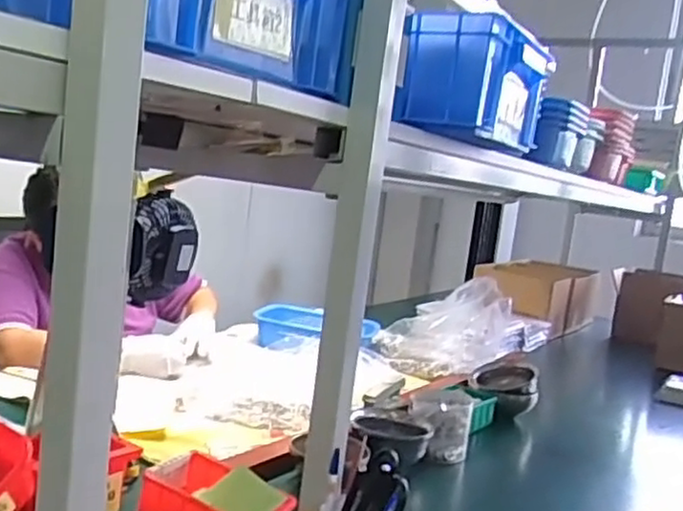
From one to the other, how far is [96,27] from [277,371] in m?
0.995

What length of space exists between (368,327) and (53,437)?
118.7cm

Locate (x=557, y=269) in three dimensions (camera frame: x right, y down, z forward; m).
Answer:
(0.577, 0.038, 1.923)

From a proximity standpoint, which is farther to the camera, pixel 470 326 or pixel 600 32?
pixel 600 32

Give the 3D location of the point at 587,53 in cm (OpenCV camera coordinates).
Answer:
(68.4, -56.0, 199.8)

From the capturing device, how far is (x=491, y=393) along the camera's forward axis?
129.1 centimetres

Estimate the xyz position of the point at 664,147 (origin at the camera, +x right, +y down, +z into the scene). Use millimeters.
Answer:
(922, -308, 2056)

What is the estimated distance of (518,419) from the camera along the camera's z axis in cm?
130.0

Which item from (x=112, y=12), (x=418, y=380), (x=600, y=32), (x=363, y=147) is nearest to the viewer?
(x=112, y=12)

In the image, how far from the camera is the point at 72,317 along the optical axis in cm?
41.0

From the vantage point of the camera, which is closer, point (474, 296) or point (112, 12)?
point (112, 12)

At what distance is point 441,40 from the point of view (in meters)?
0.753

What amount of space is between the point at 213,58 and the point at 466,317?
1.130 m

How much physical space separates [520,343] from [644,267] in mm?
540

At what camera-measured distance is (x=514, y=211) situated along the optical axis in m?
2.593

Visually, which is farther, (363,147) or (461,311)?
(461,311)

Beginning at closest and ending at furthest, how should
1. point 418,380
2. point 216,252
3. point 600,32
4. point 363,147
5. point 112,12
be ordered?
point 112,12
point 363,147
point 418,380
point 600,32
point 216,252

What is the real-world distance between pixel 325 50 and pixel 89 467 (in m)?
0.386

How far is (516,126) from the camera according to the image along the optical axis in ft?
2.880

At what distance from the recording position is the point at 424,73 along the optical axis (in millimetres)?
768

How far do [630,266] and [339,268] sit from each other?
1631 mm

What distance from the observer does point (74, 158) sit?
40.5cm

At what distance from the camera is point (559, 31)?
2.111 meters
